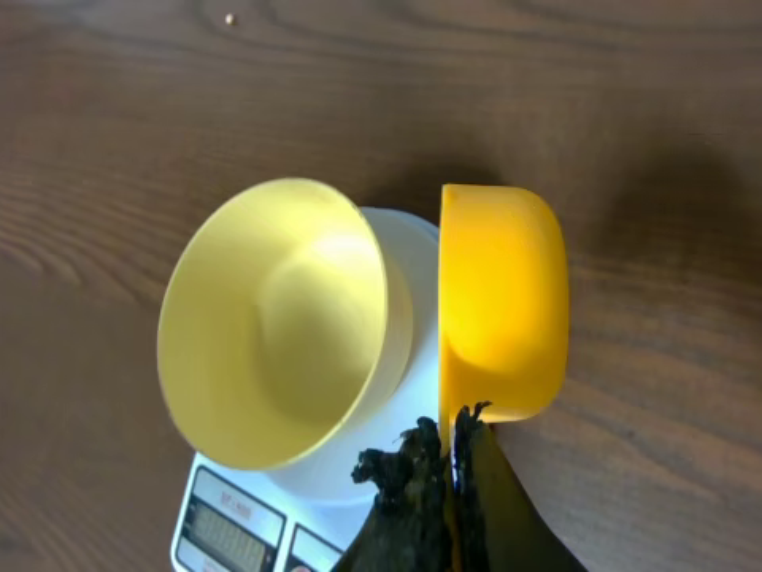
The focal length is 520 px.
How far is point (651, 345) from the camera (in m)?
0.223
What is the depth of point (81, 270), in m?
0.409
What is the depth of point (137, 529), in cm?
31.9
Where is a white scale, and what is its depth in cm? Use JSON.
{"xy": [273, 521], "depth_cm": 25.5}
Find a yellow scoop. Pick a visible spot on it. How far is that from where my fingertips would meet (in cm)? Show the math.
Where the fingertips would meet: at (432, 472), depth ≈ 9.5 cm
Yellow scoop: at (504, 272), depth ≈ 12.4 cm
Ahead = object depth - fingertip depth = 12.4 - 9.5 = 2.9 cm
Right of the fingertips ≈ 1.7 cm
Down from the fingertips ≈ -3.7 cm
Straight-line distance = √(ahead² + right² + down²) = √(2.9² + 1.7² + (-3.7)²) = 5.0 cm
